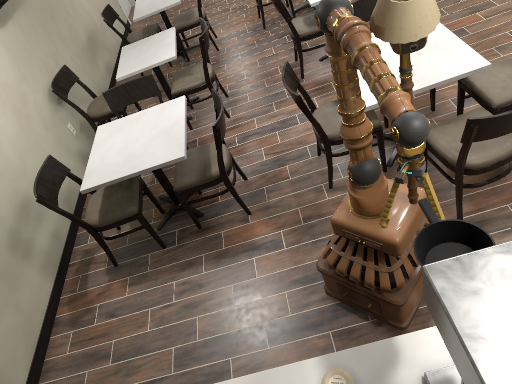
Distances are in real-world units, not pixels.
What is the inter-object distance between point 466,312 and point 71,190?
373.1 cm

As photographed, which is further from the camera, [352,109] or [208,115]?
[208,115]

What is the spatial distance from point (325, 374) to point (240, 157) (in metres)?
2.544

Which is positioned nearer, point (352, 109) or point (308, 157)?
point (352, 109)

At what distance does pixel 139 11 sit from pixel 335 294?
168.77 inches

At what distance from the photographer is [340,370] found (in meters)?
1.319

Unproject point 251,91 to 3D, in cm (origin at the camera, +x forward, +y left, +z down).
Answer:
(439.2, 4.9, -108.5)

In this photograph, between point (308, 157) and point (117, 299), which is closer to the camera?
point (117, 299)

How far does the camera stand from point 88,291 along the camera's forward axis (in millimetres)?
3131

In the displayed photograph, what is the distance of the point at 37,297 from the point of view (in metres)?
2.947

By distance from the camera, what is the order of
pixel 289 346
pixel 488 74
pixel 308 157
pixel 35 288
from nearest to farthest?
1. pixel 289 346
2. pixel 488 74
3. pixel 35 288
4. pixel 308 157

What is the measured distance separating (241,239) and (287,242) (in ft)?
1.186

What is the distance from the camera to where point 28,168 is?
3.293m

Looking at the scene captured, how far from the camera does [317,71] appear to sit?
4.258 metres

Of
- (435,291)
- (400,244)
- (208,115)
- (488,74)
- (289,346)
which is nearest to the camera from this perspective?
(435,291)

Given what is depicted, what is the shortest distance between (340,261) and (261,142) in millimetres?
1843

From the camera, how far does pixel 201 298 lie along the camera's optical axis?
2765 mm

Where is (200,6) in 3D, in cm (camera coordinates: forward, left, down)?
(493.2, 67.3, -224.9)

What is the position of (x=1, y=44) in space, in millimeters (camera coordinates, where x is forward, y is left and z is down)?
(3450, 2158, -1251)

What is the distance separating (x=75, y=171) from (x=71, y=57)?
1.517m

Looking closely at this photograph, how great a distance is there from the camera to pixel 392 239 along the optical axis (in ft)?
5.918

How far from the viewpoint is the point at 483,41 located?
12.256ft

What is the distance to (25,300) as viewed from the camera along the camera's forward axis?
282.7 centimetres
